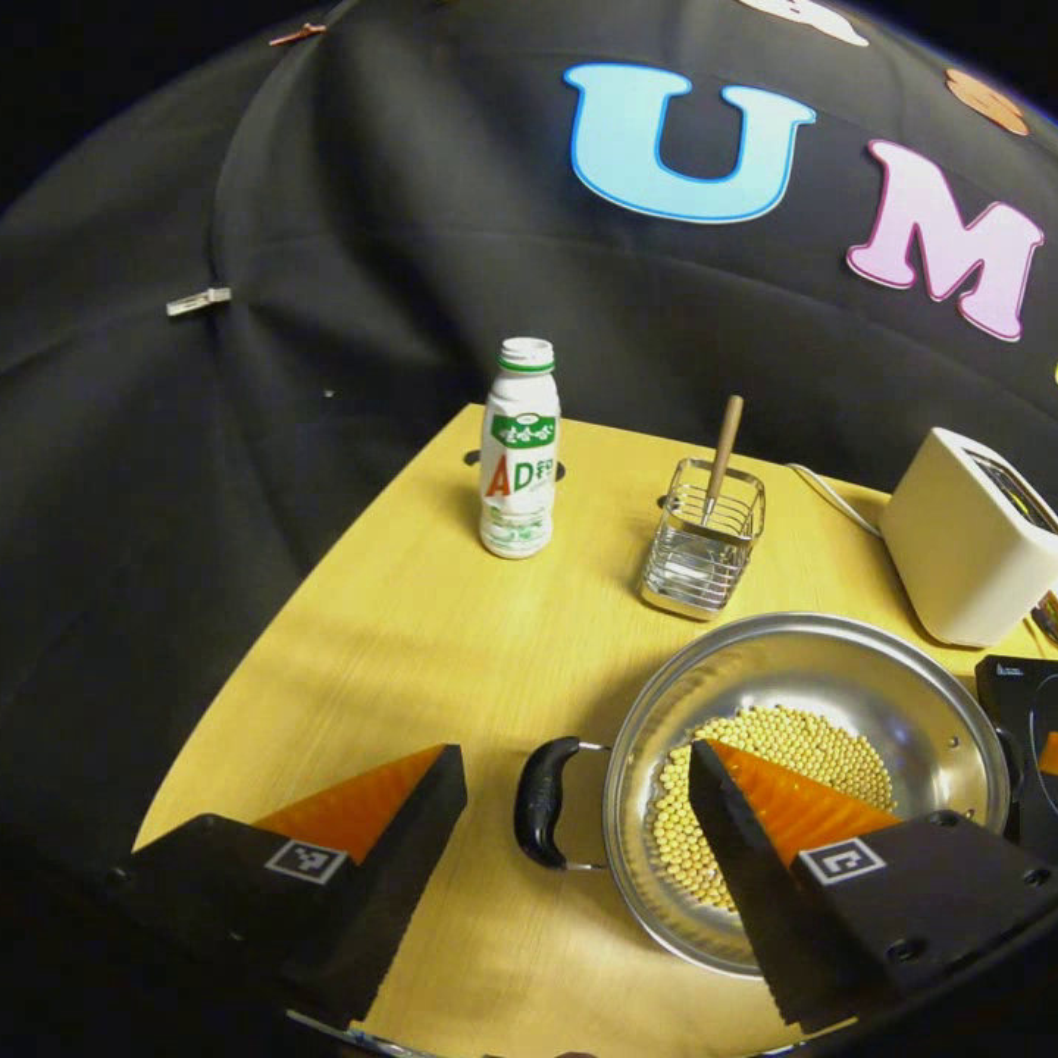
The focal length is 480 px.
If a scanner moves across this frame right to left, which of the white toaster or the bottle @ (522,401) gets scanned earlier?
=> the white toaster
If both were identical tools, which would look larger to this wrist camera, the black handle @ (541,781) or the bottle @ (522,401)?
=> the black handle
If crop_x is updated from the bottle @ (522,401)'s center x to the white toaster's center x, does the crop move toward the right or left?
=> right
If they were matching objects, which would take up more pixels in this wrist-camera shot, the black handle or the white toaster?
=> the black handle
